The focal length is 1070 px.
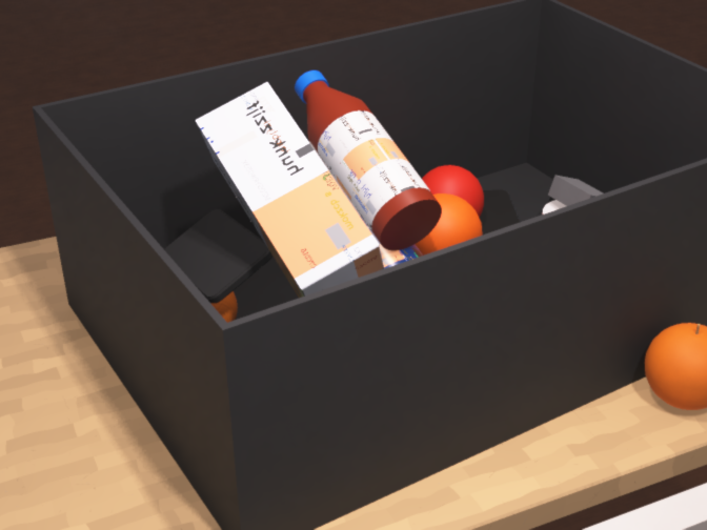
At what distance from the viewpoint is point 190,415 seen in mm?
830

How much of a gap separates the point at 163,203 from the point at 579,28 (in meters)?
0.50

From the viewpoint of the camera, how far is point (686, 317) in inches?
39.04

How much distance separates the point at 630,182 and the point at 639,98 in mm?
101

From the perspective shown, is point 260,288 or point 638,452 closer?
point 638,452

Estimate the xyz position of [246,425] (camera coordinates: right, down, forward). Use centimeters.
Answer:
(-7.5, 11.2, 75.5)

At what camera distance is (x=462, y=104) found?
1255 millimetres

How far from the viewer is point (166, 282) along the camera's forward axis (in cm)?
78.1

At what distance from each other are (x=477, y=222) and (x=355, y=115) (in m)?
0.16

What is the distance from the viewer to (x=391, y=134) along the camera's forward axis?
1220 mm

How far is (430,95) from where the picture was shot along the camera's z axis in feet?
4.01

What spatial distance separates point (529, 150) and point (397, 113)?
223 mm

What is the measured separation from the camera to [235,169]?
3.021ft

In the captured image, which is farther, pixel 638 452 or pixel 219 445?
pixel 638 452

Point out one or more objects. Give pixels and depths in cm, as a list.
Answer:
- phone [218,255]: 99.9 cm
- bottle [367,165]: 93.1 cm
- box [288,194]: 90.2 cm

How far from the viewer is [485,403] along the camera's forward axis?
0.89m

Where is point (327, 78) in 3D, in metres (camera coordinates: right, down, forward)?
(-0.027, -0.197, 1.137)

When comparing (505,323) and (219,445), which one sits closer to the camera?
(219,445)
